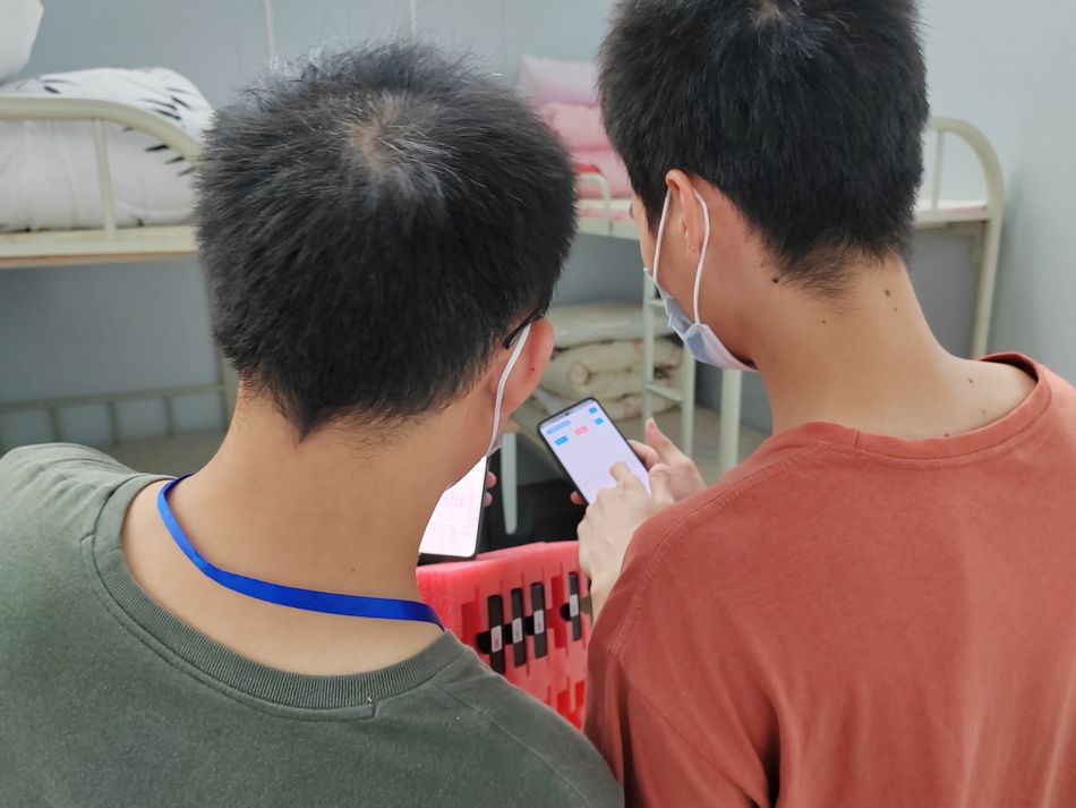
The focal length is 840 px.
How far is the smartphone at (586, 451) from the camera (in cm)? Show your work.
Opposite edges: (584, 399), (645, 487)
Real size parallel to the image plane: about 11.2 cm
Size in the image = sqrt((645 - 584)^2 + (487 - 399)^2) = 107 px
Distance = focal length * real size / size in the image = 840 * 11.2 / 107 = 87.9 cm
